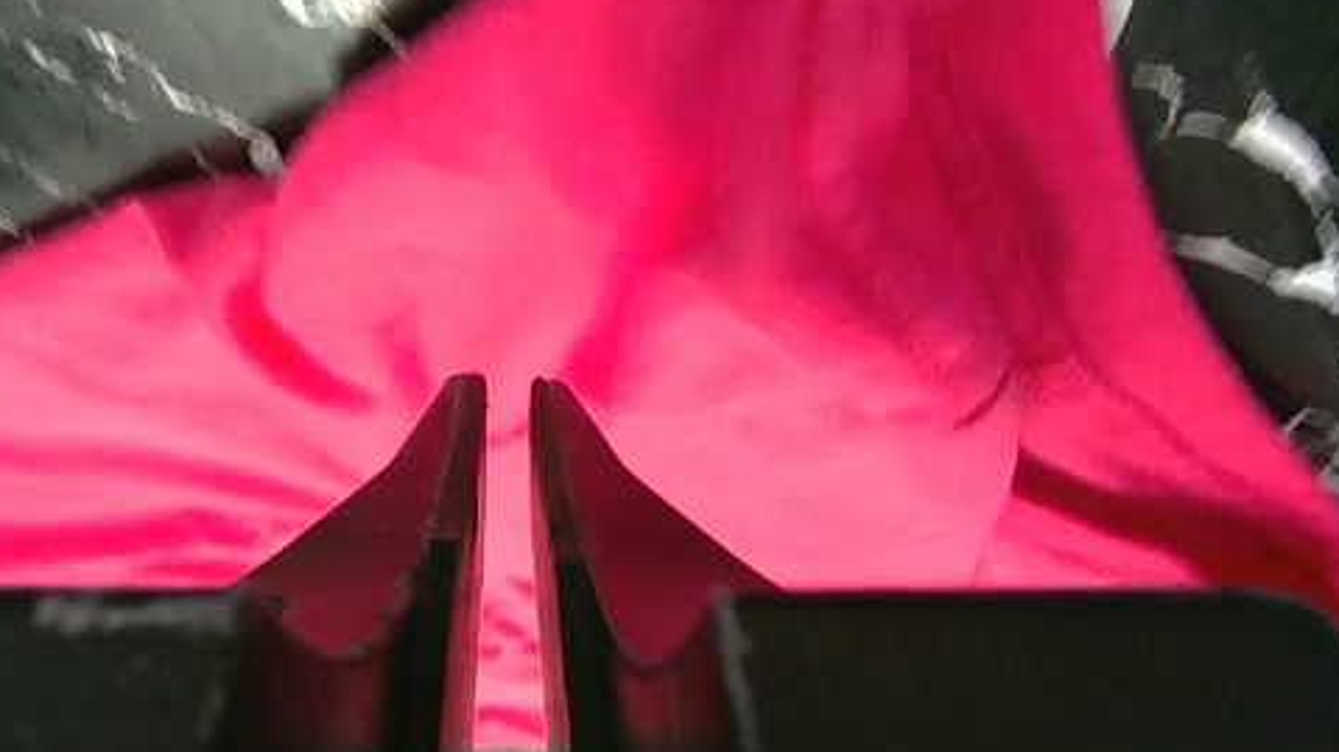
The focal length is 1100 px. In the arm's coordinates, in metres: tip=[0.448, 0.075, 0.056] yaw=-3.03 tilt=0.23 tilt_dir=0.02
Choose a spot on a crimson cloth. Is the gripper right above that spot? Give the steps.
Crimson cloth: at (770, 169)
Spot straight below the gripper: (554, 225)
Offset right in the image ≈ 0.030 m
Offset up in the image ≈ 0.021 m
Image right, in the arm's axes = (cos(yaw), sin(yaw)) = (cos(-3.03), sin(-3.03)) = (-0.994, -0.111)
Image up, in the arm's axes = (-sin(yaw), cos(yaw)) = (0.111, -0.994)
Move = offset right · image right + offset up · image up = 0.030 · (-0.994, -0.111) + 0.021 · (0.111, -0.994) = (-0.027, -0.024) m
Goal = tip + move = (0.448, 0.075) + (-0.027, -0.024) = (0.421, 0.051) m
Length of the move = √((-0.027)² + (-0.024)²) = 0.036 m
Lined up (within 0.02 m)? 0.036 ≥ 0.02, so no
